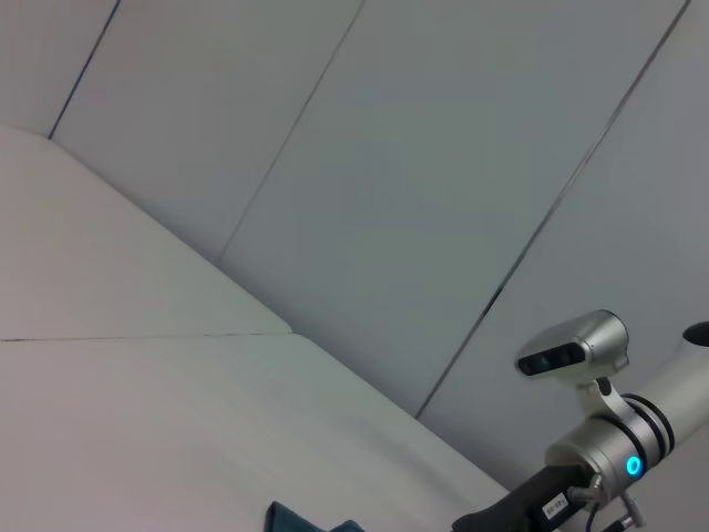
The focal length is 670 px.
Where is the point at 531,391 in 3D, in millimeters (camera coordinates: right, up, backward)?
(231, -152, -850)

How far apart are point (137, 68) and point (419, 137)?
0.499 metres

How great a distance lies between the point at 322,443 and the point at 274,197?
46.1 centimetres

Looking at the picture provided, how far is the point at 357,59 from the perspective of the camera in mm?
968

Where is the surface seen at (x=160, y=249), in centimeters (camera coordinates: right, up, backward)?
(-25.9, 2.9, -93.7)

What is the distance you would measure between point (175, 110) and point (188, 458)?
720 mm

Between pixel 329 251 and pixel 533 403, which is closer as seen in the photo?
pixel 533 403

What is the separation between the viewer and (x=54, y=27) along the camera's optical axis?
41.65 inches

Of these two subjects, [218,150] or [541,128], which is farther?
[218,150]

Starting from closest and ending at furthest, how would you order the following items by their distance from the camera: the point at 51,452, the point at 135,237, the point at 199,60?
the point at 51,452
the point at 135,237
the point at 199,60

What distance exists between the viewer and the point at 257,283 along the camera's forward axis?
3.315ft

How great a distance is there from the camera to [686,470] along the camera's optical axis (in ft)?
2.551

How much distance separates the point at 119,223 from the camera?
94.3 centimetres

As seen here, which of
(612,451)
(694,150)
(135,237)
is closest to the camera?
(612,451)

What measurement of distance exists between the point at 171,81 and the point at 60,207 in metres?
0.324

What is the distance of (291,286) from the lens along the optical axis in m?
0.988

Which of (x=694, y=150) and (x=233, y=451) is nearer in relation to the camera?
(x=233, y=451)

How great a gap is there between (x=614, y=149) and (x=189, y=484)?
640 millimetres

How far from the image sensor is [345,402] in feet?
2.575

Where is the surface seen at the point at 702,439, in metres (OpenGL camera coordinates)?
(0.407, -0.193, -0.778)

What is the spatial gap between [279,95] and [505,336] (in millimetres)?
484

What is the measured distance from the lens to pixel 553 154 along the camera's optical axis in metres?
0.859

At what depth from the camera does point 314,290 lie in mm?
973
